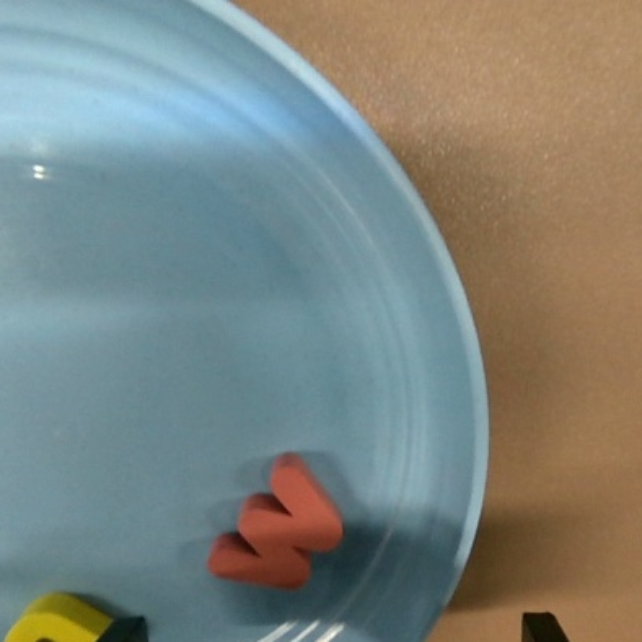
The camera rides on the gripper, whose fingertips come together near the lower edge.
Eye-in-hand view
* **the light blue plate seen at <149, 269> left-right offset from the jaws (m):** left by 0.040
